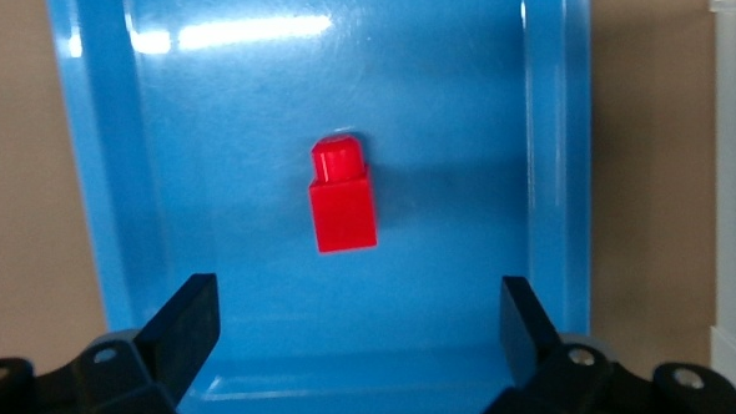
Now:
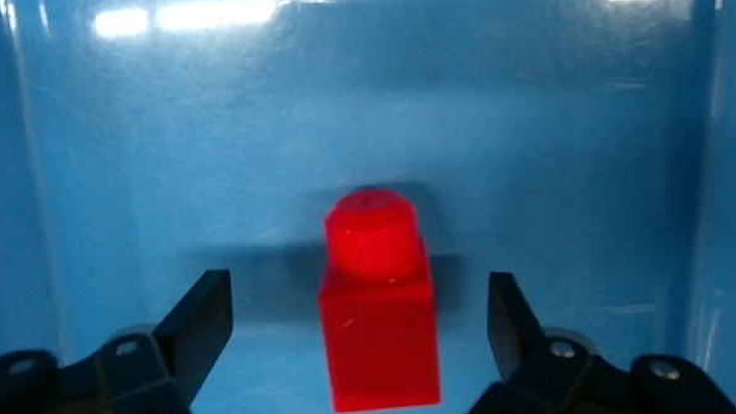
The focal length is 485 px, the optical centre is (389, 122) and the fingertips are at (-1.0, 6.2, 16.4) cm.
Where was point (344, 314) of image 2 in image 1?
[322, 197]
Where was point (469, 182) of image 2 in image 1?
[394, 131]
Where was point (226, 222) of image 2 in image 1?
[256, 159]
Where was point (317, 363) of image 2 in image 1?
[310, 243]
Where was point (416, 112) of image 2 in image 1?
[360, 91]
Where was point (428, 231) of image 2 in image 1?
[372, 159]
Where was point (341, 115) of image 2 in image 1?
[319, 94]
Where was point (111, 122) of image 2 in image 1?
[190, 104]
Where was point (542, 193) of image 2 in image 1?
[437, 137]
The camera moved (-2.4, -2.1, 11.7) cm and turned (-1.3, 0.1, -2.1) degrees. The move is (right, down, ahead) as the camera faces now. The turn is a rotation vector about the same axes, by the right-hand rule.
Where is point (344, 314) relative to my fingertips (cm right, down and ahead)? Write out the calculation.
Same point in image 1: (322, 197)
Lens distortion: small
Without the rotation = (322, 197) rotated by (1.3, -0.1, 2.1) degrees = (319, 183)
Shift in y = 183 - 314 = -131 px
Pixels from centre = 183 - 122 = 61 px
Depth = (focal length * move down - pixels from centre * move ahead) / shift = (485 * (-2.1) - 61 * 11.7) / (-131) = (-1018.5 - 713.7) / (-131) = -1732.2 / (-131) = 13.2 cm
Right of the camera = (x - centre x) * depth / focal length = (344 - 389) * 13.2 / 485 = -1.2 cm
Down from the camera = (y - centre y) * depth / focal length = (314 - 122) * 13.2 / 485 = 5.2 cm
From the fingertips = (right, down, depth) - fingertips = (-1.2, 5.2, 13.2) - (-1.0, 6.2, 16.4) = (-0.2, -1.0, -3.2) cm
If I closed now, would that point be between the fingertips? maybe
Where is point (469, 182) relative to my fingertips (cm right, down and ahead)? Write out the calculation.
Same point in image 1: (394, 131)
Lens distortion: small
Without the rotation = (394, 131) rotated by (1.3, -0.1, 2.1) degrees = (393, 120)
Shift in x = 393 - 469 = -76 px
Pixels from centre = 393 - 389 = 4 px
Depth = (focal length * move right - pixels from centre * move ahead) / shift = (485 * (-2.4) - 4 * 11.7) / (-76) = (-1164 - 46.8) / (-76) = -1210.8 / (-76) = 15.9 cm
Right of the camera = (x - centre x) * depth / focal length = (469 - 389) * 15.9 / 485 = 2.6 cm
Down from the camera = (y - centre y) * depth / focal length = (182 - 122) * 15.9 / 485 = 2.0 cm
From the fingertips = (right, down, depth) - fingertips = (2.6, 2.0, 15.9) - (-1.0, 6.2, 16.4) = (3.6, -4.2, -0.5) cm
If I closed now, would that point be between the fingertips? no
